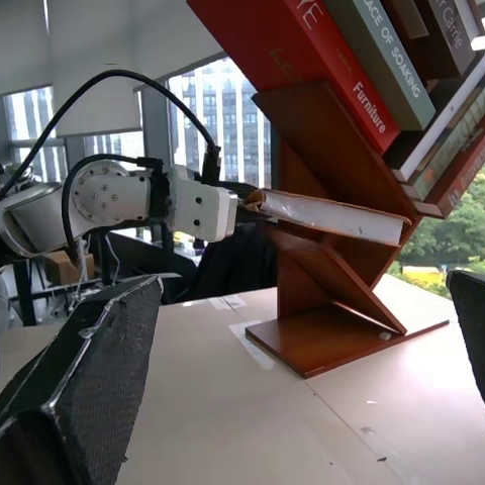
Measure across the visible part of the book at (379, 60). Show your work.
True size ≈ 4.0 cm
Opposite edges: (365, 69), (403, 47)
Apparent size = √((403 − 365)² + (69 − 47)²) = 44 px
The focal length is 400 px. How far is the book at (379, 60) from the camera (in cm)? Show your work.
Distance from the camera = focal length × true size ÷ apparent size = 400 × 4.0 ÷ 44 = 36.4 cm
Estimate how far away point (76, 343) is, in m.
0.066
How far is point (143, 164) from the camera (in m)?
0.361
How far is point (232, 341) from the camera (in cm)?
58.2
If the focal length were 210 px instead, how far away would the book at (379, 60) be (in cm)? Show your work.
Distance from the camera = focal length × true size ÷ apparent size = 210 × 4.0 ÷ 44 = 19.1 cm
